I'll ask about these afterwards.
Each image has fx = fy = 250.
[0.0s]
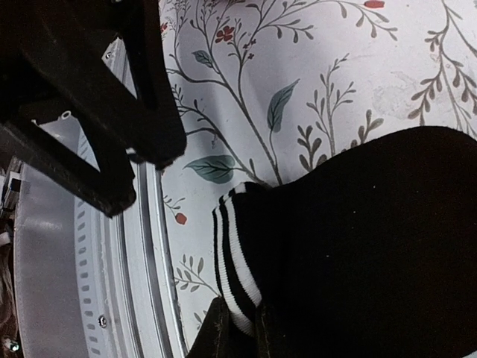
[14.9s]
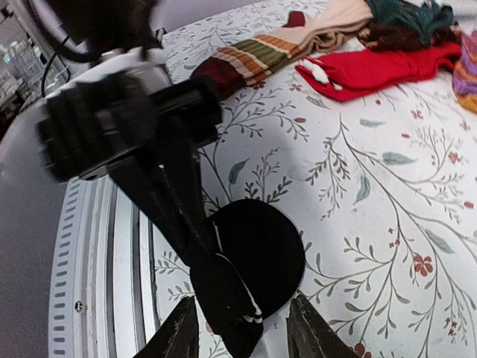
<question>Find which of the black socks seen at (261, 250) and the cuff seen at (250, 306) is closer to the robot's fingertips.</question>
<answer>the cuff</answer>
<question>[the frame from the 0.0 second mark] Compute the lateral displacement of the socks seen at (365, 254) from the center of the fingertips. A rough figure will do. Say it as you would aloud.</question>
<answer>right four centimetres</answer>
